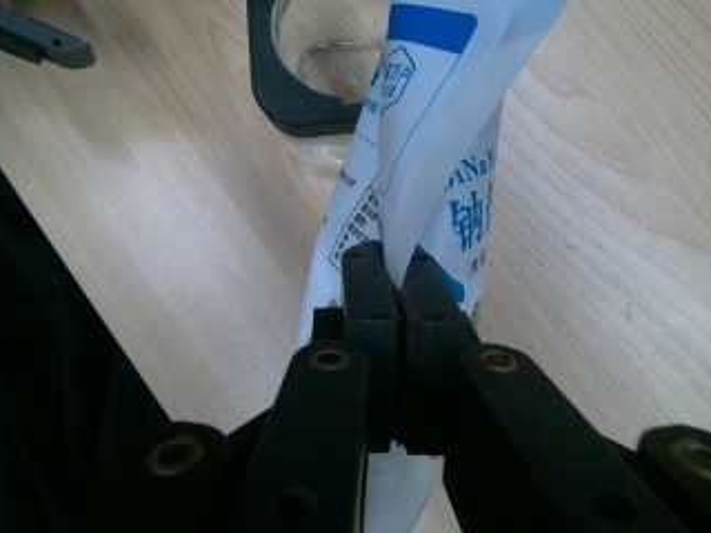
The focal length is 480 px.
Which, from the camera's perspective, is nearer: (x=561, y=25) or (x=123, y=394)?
(x=561, y=25)

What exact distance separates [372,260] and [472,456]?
0.152 ft

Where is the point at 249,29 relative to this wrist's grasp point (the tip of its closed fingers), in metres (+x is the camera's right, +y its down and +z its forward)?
(-0.043, -0.089, 0.055)

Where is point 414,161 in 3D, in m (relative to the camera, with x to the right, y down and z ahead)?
(0.011, -0.021, 0.095)

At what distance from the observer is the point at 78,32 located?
260mm

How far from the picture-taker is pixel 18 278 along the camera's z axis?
0.864 ft

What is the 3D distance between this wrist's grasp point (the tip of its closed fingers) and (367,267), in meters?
0.017

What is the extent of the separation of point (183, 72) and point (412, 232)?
209mm

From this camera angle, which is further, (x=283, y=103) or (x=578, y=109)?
(x=578, y=109)

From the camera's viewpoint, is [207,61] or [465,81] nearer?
[465,81]

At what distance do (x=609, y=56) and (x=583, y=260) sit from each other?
0.335 ft

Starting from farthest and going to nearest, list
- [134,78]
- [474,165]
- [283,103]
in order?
[134,78] > [283,103] > [474,165]

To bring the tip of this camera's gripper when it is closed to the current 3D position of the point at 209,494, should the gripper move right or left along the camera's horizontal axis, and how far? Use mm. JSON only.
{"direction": "left", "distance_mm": 21}

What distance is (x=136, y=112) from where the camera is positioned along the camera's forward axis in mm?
254

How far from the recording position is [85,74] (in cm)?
25.8

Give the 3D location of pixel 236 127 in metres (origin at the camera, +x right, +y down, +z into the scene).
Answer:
(-0.062, -0.072, 0.250)

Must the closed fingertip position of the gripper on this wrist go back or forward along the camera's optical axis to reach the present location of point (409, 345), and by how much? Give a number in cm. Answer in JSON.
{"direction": "back", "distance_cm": 3.3}

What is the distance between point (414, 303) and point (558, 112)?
0.197 metres

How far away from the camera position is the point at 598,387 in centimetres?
23.1

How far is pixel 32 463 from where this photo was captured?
24.0 centimetres

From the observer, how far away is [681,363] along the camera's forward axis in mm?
230

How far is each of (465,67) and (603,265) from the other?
0.591 feet

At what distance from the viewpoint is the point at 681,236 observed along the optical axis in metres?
0.233

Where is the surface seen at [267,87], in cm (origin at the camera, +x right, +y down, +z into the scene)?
(-3.0, -6.2, 16.5)

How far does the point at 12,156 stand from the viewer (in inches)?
10.16

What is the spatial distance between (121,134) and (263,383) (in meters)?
0.152

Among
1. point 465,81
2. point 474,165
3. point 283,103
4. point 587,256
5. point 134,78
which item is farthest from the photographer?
point 134,78
